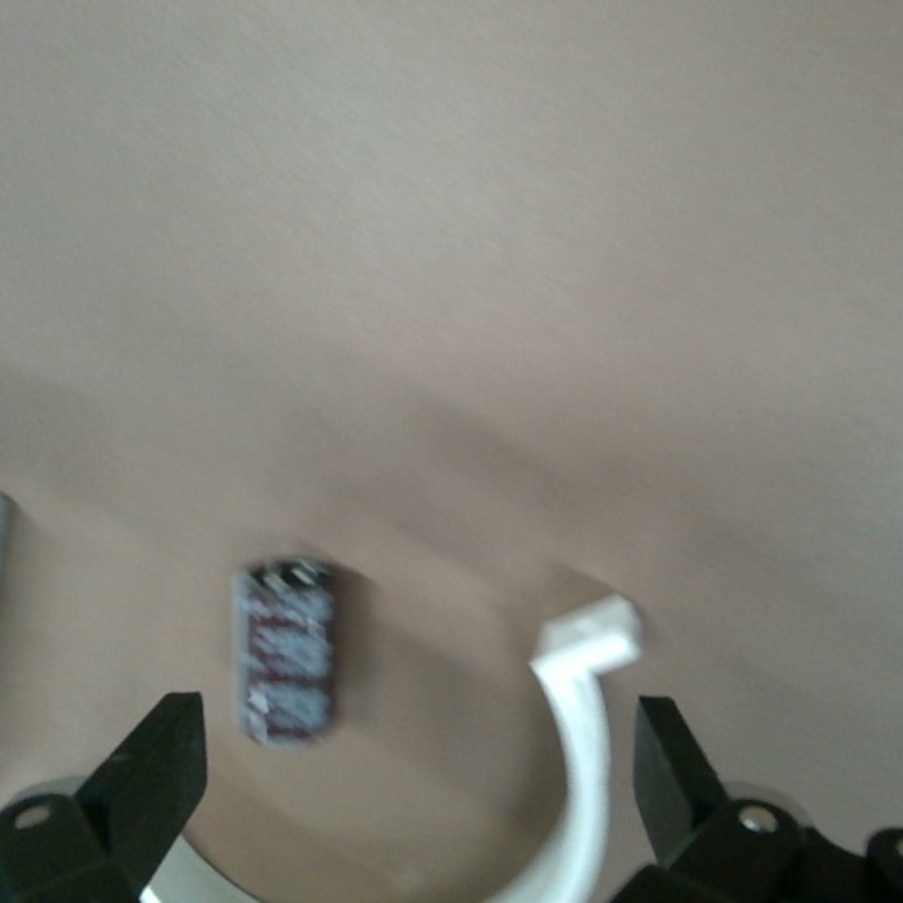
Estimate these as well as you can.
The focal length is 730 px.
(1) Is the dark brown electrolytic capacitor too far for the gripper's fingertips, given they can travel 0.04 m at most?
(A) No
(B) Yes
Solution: B
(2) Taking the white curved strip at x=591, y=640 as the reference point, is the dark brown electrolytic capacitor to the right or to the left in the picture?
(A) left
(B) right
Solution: A
